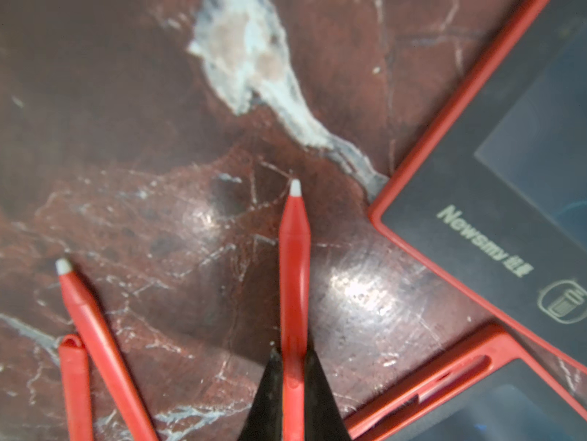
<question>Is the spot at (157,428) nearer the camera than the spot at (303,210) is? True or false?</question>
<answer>False</answer>
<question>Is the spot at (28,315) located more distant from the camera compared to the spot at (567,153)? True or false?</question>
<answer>True</answer>
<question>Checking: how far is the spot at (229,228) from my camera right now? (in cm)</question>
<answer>~7.4 centimeters</answer>
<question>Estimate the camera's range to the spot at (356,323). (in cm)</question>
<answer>~8.9 centimeters</answer>
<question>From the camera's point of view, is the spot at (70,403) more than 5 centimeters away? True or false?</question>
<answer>True</answer>
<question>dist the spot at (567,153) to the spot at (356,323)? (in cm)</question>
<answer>~7.3 centimeters</answer>
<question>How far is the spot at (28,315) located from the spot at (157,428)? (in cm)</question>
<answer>~7.0 centimeters</answer>
